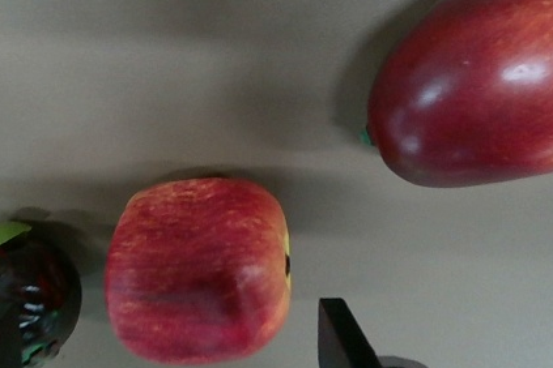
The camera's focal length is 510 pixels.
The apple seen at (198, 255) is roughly 6.5 centimetres across.
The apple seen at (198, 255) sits 17.1 centimetres from the camera.
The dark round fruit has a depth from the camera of 20.2 centimetres.
